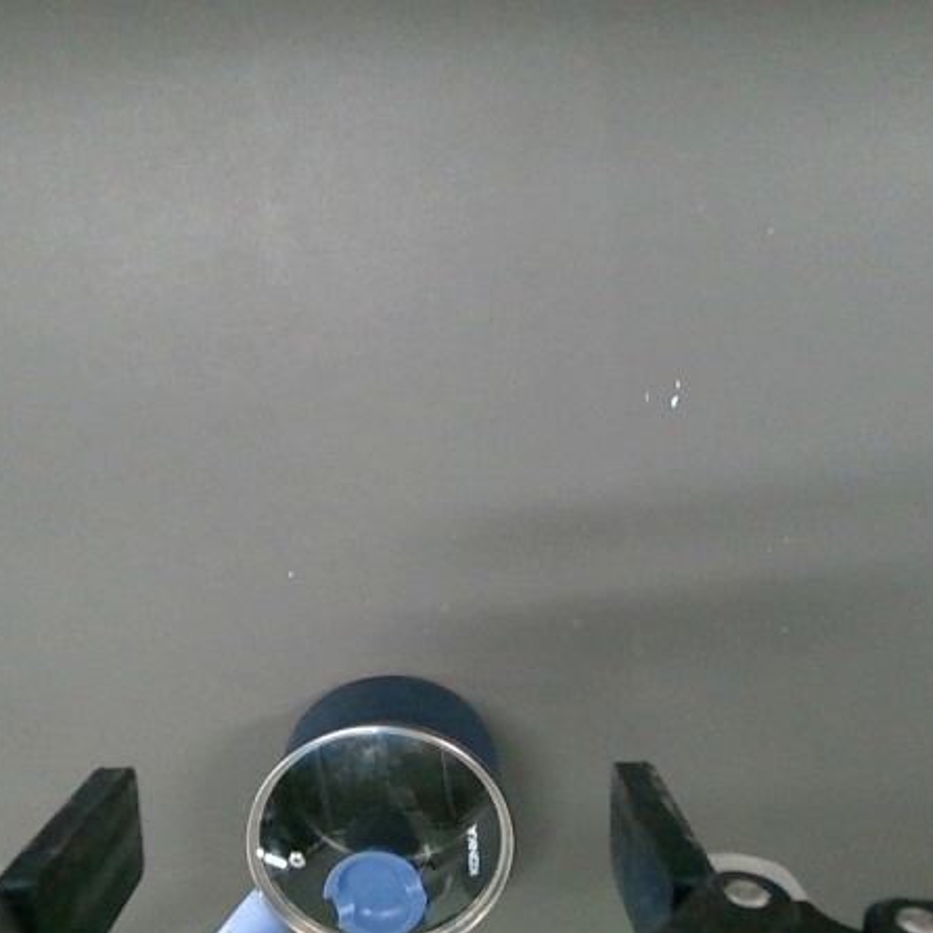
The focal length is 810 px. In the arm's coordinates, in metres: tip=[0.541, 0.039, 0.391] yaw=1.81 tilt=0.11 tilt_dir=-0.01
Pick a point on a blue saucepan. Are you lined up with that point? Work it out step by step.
Blue saucepan: at (394, 720)
Going straight down, the gripper lands at: (429, 491)
Offset right in the picture ≈ -0.023 m
Offset up in the picture ≈ -0.136 m
Picture right, in the arm's axes = (cos(yaw), sin(yaw)) = (cos(1.81), sin(1.81)) = (-0.237, 0.972)
Picture up, in the arm's axes = (-sin(yaw), cos(yaw)) = (-0.972, -0.237)
Move = offset right · picture right + offset up · picture up = -0.023 · (-0.237, 0.972) + (-0.136) · (-0.972, -0.237) = (0.138, 0.010) m
Target = tip + move = (0.541, 0.039) + (0.138, 0.010) = (0.679, 0.049) m
Distance to move = √(0.138² + 0.010²) = 0.138 m
Lined up (within 0.02 m)? 0.138 ≥ 0.02, so no
